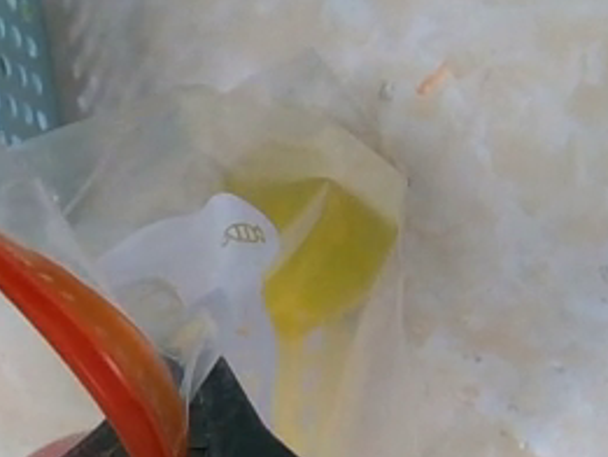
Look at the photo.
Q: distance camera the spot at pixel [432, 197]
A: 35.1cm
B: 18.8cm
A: A
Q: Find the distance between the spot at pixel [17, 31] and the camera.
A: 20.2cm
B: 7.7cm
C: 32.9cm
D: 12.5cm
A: C
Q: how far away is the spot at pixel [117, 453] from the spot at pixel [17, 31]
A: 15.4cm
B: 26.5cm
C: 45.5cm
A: B
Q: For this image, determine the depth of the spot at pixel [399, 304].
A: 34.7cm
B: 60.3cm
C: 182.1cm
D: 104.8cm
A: A
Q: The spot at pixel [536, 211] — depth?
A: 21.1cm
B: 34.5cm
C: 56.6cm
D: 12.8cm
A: B
